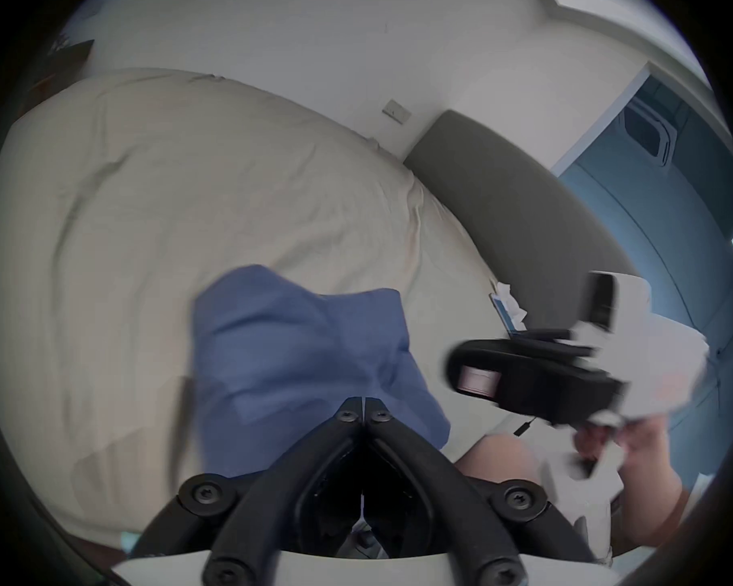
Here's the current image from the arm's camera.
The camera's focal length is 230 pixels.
The actual distance between the spot at pixel column 219, row 277 and the spot at pixel column 511, row 239 is close to 984 mm.
The depth offset of the spot at pixel column 564, row 290 relative to the spot at pixel column 253, row 188 is 328 mm.
The photo places the spot at pixel column 420, row 309 at a depth of 356 mm.
From the lens, the spot at pixel column 219, row 277 is about 182 mm away.
The depth of the spot at pixel column 511, row 239 is 808 mm.
The camera is separated from the spot at pixel column 534, row 212 by 723 mm.
